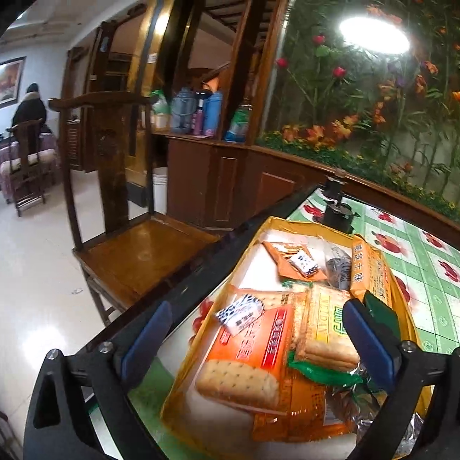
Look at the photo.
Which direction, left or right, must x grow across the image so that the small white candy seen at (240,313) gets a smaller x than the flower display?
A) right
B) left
A
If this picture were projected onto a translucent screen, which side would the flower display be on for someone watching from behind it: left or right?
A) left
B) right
A
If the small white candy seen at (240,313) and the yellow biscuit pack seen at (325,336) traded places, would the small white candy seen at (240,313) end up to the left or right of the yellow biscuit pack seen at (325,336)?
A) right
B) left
A
